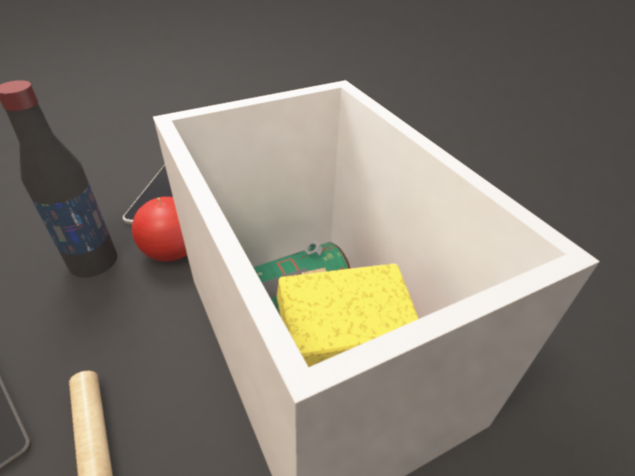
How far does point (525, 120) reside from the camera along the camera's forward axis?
34.67 inches

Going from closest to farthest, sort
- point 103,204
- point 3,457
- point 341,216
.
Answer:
point 3,457 < point 341,216 < point 103,204

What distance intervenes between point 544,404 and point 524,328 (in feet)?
0.68

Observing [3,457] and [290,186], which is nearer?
[3,457]

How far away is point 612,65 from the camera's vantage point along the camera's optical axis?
113.0 cm

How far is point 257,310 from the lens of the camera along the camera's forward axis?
0.22 metres

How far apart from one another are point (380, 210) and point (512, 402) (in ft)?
0.75

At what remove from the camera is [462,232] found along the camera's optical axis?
33.8 centimetres

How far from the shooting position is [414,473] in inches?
14.58

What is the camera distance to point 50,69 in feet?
3.36

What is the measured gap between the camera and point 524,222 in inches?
11.14

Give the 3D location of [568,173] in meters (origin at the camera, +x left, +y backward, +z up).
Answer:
(-0.427, -0.734, 0.110)

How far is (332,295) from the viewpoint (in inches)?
13.72

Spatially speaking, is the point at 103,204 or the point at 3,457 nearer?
the point at 3,457

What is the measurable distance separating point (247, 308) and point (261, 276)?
219 mm

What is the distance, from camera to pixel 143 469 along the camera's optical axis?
0.36m

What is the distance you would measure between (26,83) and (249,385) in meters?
0.35

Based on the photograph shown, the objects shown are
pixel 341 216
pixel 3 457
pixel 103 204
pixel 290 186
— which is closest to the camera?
pixel 3 457

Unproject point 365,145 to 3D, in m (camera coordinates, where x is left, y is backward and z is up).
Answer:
(-0.048, -0.431, 0.093)

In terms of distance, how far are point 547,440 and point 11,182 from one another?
0.80 metres

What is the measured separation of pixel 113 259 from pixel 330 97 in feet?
1.12

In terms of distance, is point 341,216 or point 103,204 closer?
point 341,216

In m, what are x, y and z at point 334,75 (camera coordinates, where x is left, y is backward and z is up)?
(-0.040, -1.036, 0.395)
